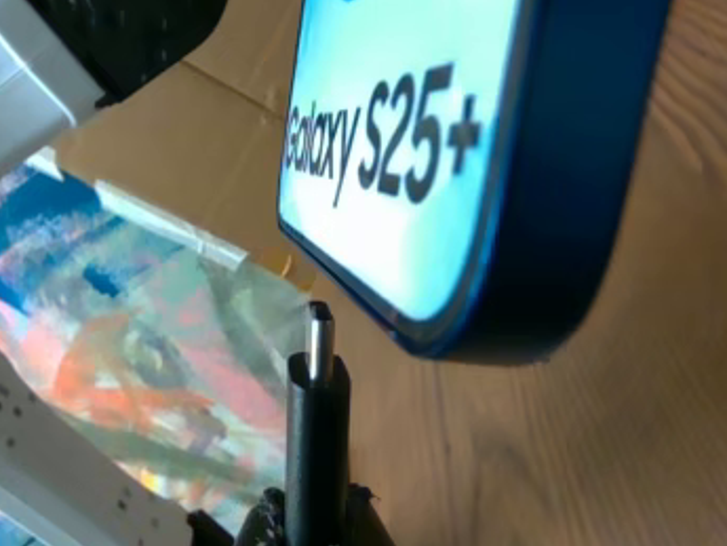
Camera distance of the surface at column 268, row 452 (centimetres)? Digits only.

120.6

Camera distance of the surface at column 397, row 397 (centimetres)? Digits only.

62.7

Camera distance of the surface at column 544, row 376 (centimetres)? Digits only.

46.5

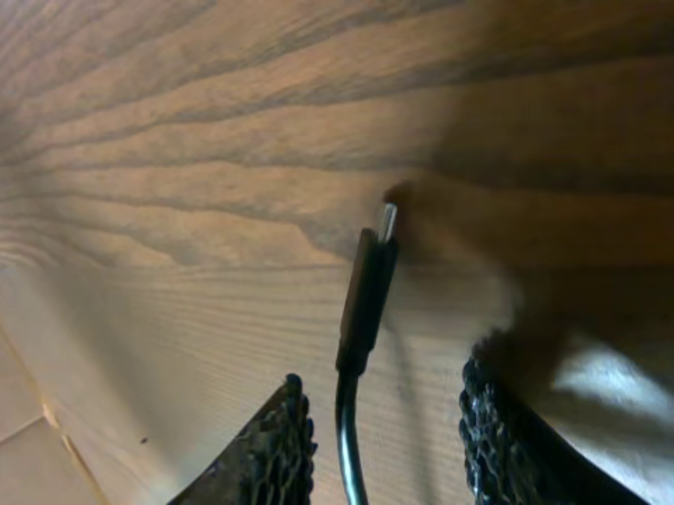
Camera distance of the surface at column 44, row 246 (centimetres)? Digits only.

30.1

Camera distance of the surface at column 98, row 232 (centimetres)? Digits only.

21.6

Camera distance of the surface at column 372, row 435 (centimetres)? Digits only.

13.1

